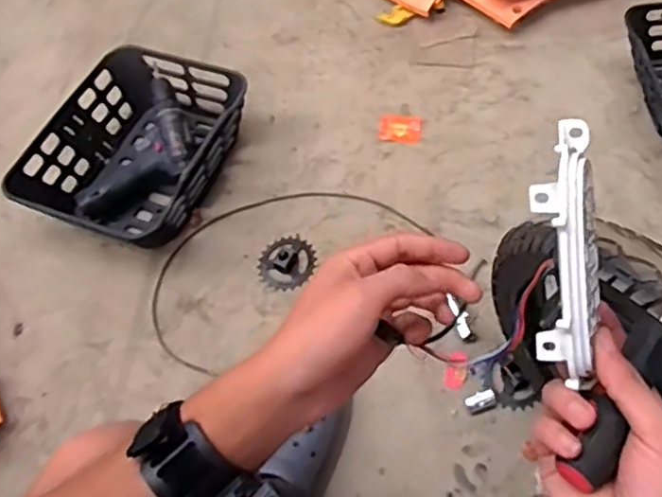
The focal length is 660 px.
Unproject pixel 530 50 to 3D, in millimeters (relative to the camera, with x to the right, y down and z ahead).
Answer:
(378, -375, 1184)

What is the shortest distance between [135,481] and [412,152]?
788mm

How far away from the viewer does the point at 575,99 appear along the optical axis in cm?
109.9

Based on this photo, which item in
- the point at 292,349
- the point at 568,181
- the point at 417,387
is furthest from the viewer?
the point at 417,387

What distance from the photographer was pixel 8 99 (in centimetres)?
128.3

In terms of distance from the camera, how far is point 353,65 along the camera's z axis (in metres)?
1.21

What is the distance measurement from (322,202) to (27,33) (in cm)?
72.4

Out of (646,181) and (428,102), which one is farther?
(428,102)

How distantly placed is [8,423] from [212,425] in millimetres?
699

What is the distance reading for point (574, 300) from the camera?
1.119 ft

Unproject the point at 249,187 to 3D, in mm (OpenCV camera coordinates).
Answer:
(-130, -104, 1111)

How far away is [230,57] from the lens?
1263mm

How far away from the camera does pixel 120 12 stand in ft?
4.51

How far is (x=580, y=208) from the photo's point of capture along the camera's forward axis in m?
0.34

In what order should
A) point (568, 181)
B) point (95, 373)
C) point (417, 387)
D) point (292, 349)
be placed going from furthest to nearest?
point (95, 373), point (417, 387), point (292, 349), point (568, 181)

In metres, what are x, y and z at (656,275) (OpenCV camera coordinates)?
(0.265, 0.022, 0.515)

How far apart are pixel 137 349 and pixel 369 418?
1.140 ft

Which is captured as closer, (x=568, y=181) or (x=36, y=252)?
(x=568, y=181)

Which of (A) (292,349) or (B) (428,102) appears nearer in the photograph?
(A) (292,349)

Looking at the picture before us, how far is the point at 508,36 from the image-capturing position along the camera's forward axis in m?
1.20

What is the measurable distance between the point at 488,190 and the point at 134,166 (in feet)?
1.84

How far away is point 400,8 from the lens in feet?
4.08

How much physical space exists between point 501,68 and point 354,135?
29.0 centimetres
